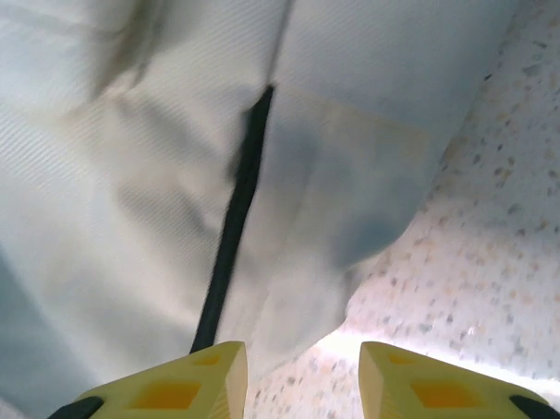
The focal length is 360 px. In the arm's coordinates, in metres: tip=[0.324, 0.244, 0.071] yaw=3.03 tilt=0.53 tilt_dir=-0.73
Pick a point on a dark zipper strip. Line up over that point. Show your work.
Dark zipper strip: pixel (236, 212)
Spot straight below the gripper: (364, 289)
Offset right in the image ≈ -0.037 m
Offset up in the image ≈ 0.033 m
Image right, in the arm's axes = (cos(yaw), sin(yaw)) = (cos(3.03), sin(3.03)) = (-0.994, 0.111)
Image up, in the arm's axes = (-sin(yaw), cos(yaw)) = (-0.111, -0.994)
Move = offset right × image right + offset up × image up = -0.037 × (-0.994, 0.111) + 0.033 × (-0.111, -0.994) = (0.033, -0.037) m
New position = tip + move = (0.324, 0.244) + (0.033, -0.037) = (0.357, 0.207) m
Length of the move = √(0.033² + (-0.037)²) = 0.050 m
Lined up to begin with (within 0.02 m)? 0.050 ≥ 0.02, so no
